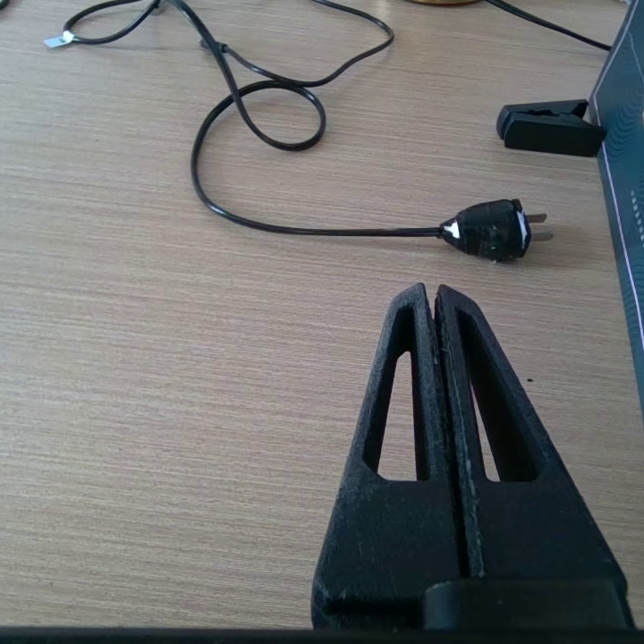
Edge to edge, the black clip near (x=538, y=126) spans 2.4 centimetres.
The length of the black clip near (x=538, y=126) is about 5.2 centimetres.
